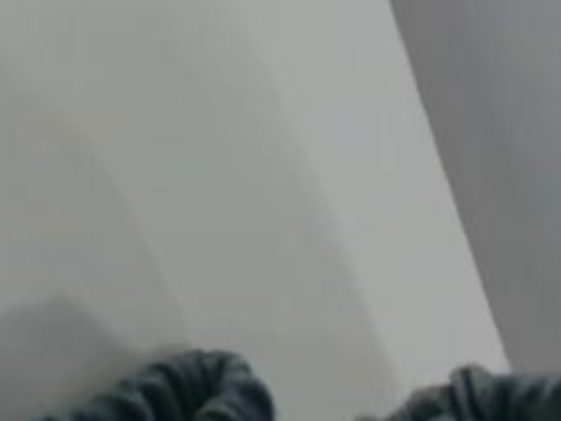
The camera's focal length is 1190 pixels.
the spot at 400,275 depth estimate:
26.3 cm
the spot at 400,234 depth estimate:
26.7 cm
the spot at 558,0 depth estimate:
31.8 cm
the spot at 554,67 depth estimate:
32.5 cm
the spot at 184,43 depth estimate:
21.6 cm
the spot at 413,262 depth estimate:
26.9 cm
